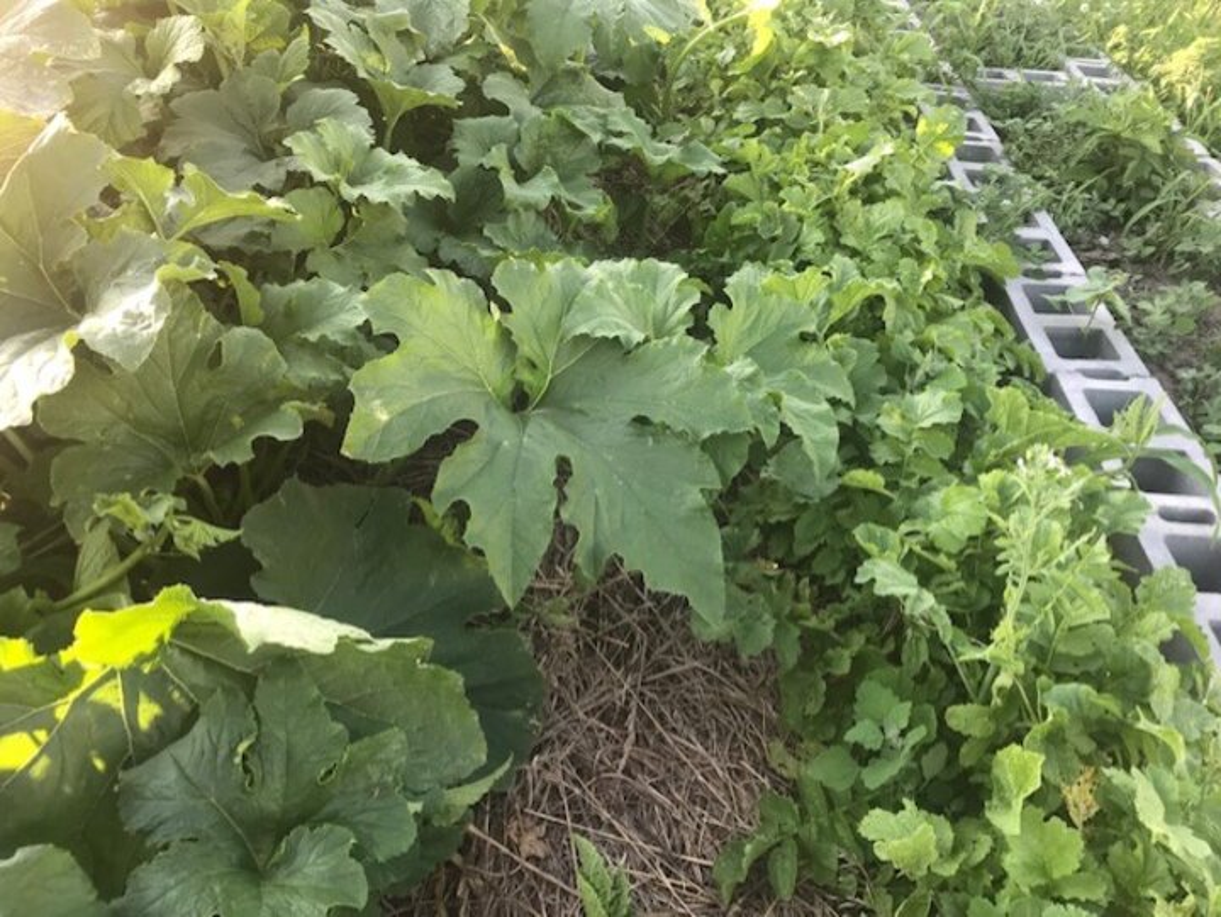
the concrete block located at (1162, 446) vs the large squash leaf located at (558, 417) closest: the large squash leaf
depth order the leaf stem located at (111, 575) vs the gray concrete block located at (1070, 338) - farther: the gray concrete block
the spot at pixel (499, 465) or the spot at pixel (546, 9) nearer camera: the spot at pixel (499, 465)
